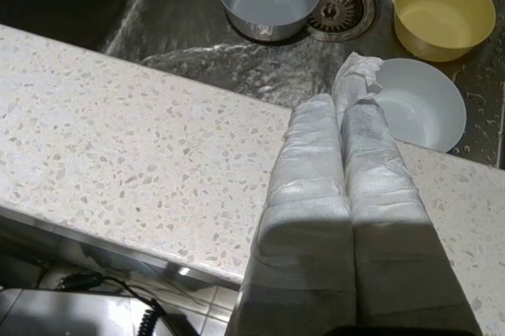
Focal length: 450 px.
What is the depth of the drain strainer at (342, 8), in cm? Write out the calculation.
Actual span ≈ 7.3 cm
Opposite edges: (318, 3), (375, 17)
Apparent span = √((375 - 318)² + (17 - 3)²) = 59 px
Distance from the camera = focal length · actual span / apparent span = 450 · 7.3 / 59 = 55.7 cm
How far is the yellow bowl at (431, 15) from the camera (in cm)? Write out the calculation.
Actual span ≈ 11.4 cm
Opposite edges: (395, 15), (494, 15)
Apparent span = 494 - 395 = 99 px
Distance from the camera = focal length · actual span / apparent span = 450 · 11.4 / 99 = 51.8 cm
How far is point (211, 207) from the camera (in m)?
0.220
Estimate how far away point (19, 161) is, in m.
0.225
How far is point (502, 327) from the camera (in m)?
0.201
